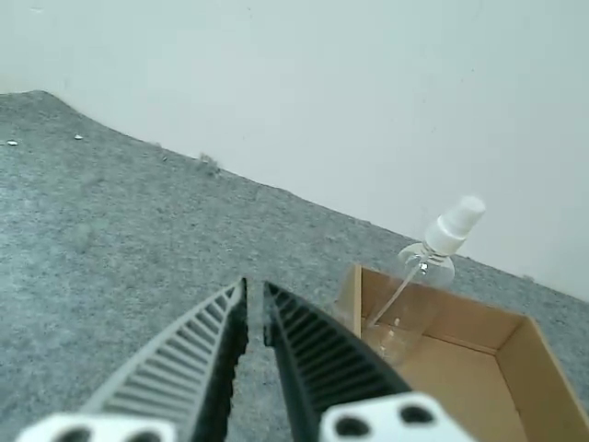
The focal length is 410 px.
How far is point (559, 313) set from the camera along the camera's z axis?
1.752ft

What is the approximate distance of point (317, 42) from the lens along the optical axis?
0.486 metres

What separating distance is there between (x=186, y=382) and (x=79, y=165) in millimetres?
491

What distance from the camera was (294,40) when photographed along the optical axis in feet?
1.610

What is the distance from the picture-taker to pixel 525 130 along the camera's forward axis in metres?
0.475

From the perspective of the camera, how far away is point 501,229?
1.780 feet

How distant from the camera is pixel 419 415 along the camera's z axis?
7.6 centimetres

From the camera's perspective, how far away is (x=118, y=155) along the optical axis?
0.543 m

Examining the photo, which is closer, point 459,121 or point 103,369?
point 103,369

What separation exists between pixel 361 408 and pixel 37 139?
0.576 meters

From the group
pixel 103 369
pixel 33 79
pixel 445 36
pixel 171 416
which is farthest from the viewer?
pixel 33 79

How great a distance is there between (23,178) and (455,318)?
1.566ft

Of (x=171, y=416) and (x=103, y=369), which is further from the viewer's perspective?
(x=103, y=369)

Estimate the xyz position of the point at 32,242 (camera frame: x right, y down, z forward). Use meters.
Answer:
(-0.242, 0.014, 0.390)

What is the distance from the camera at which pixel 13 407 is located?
0.905ft

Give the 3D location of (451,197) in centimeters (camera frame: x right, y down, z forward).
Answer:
(20.7, -3.8, 54.0)

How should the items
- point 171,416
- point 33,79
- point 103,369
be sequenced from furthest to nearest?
point 33,79, point 103,369, point 171,416

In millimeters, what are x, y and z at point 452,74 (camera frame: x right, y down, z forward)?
(179, -170, 464)

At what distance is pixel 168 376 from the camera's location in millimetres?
89

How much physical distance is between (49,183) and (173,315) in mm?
231

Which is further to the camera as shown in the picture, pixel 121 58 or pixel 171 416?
pixel 121 58

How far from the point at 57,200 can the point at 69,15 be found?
0.282 metres

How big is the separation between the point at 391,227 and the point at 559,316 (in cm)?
23.4
